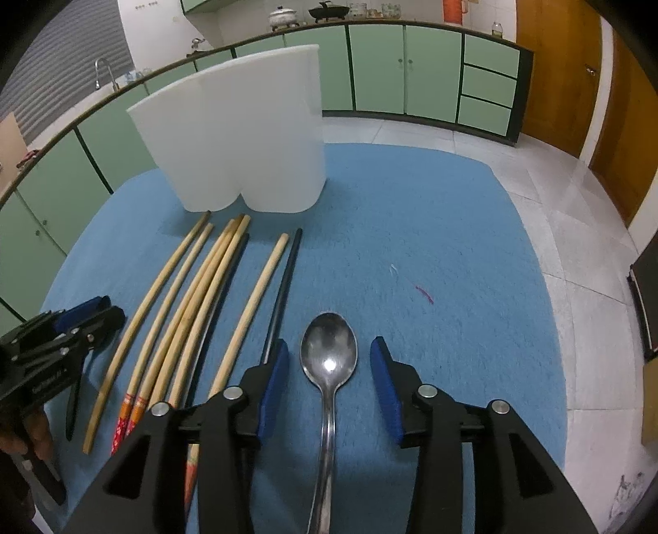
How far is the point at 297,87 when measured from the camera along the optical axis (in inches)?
4.37

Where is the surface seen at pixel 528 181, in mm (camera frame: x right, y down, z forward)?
(1117, -553, 1005)

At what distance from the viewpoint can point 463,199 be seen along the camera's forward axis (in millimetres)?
187

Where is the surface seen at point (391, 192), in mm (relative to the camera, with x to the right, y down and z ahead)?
(52, -72, 197)

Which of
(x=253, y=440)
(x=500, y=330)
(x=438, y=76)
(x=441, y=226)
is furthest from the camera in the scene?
(x=438, y=76)

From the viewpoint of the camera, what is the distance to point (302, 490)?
3.37 inches

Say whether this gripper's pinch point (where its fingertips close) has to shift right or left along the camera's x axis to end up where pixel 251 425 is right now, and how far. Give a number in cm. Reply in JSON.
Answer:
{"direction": "left", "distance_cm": 2.4}

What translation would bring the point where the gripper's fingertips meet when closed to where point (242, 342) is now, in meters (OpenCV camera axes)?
(-0.050, -0.001, 0.005)

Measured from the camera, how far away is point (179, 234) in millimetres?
200

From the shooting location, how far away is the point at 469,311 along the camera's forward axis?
130 mm

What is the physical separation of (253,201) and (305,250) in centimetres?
6.3

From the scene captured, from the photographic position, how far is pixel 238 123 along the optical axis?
122mm

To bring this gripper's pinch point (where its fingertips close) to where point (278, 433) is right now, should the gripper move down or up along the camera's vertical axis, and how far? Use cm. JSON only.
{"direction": "down", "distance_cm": 3.8}

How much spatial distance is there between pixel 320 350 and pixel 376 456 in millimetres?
59

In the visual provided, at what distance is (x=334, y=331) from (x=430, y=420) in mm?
70

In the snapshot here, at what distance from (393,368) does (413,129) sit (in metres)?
1.727

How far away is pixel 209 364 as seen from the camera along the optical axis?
0.128 m

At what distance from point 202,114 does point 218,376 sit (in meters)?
0.160

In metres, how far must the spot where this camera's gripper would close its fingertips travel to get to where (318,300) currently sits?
0.031

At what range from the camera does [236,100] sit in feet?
0.353

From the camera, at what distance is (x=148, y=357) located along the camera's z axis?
13.2cm

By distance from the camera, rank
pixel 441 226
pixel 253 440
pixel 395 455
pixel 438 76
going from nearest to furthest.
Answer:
pixel 253 440
pixel 395 455
pixel 441 226
pixel 438 76

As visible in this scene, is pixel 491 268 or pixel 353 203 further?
pixel 353 203

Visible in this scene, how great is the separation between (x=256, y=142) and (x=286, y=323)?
0.366 feet

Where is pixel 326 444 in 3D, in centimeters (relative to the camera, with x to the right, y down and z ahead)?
(-0.1, 7.4, 9.7)

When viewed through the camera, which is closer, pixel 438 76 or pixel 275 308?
pixel 275 308
